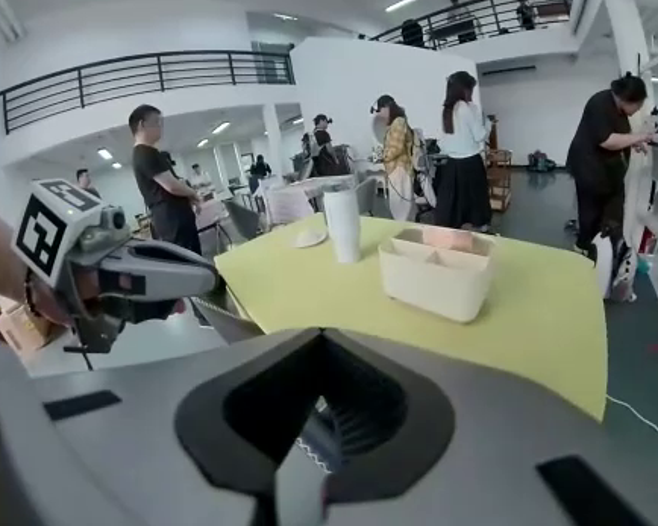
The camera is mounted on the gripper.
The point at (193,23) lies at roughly 262.7 cm from the camera.
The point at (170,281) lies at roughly 17.1 cm from the camera.
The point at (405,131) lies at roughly 189.3 cm from the camera.
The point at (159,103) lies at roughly 284.9 cm from the camera.
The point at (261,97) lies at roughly 409.5 cm from the camera.
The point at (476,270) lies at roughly 33.7 cm from the camera.
